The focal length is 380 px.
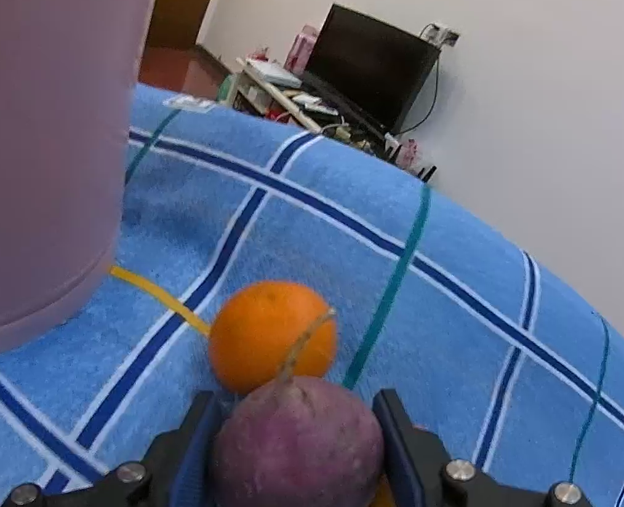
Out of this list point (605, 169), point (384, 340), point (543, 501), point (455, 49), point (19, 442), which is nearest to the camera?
point (543, 501)

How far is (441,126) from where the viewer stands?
1466mm

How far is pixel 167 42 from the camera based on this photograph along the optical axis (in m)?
3.405

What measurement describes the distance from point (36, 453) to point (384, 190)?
0.633 feet

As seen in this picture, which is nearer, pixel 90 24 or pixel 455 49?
pixel 90 24

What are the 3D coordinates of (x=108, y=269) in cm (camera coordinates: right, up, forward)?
(-9.1, -0.5, 15.2)

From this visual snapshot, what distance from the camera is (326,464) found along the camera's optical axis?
0.076 meters

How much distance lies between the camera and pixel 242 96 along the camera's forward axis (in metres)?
2.099

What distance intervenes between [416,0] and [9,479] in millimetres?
2022

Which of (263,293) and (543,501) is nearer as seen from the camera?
(543,501)

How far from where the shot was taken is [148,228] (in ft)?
0.593

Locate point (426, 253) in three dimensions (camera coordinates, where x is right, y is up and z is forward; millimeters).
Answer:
(57, 1, 182)

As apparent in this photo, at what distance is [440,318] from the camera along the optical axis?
171 millimetres

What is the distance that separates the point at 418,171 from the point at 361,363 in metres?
1.356

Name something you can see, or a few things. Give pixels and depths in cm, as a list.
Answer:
- round purple fruit [296,462]: 7.6 cm
- orange [273,336]: 11.7 cm

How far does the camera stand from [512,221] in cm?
124.0

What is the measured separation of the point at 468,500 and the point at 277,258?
0.132 metres

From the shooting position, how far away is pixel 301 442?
7.9 centimetres
